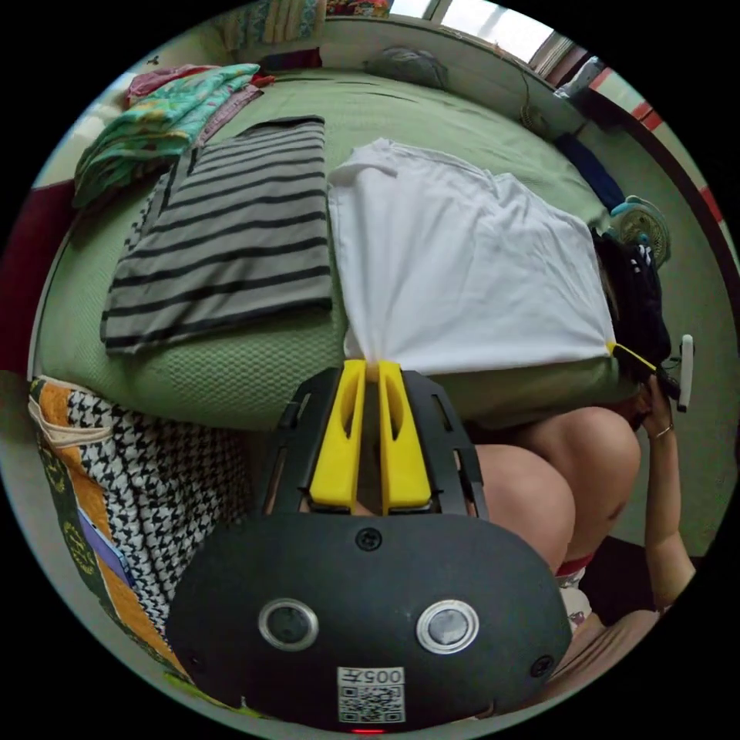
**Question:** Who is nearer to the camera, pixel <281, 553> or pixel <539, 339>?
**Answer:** Pixel <281, 553>.

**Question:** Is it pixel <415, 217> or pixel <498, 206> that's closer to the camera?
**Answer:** Pixel <415, 217>.

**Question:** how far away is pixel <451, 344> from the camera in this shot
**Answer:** 24.1 cm.

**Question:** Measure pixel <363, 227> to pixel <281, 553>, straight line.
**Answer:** 29.0 cm.

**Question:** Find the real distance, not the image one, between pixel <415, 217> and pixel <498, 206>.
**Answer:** 20.2 cm.

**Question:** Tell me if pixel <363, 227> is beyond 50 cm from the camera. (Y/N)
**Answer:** N.

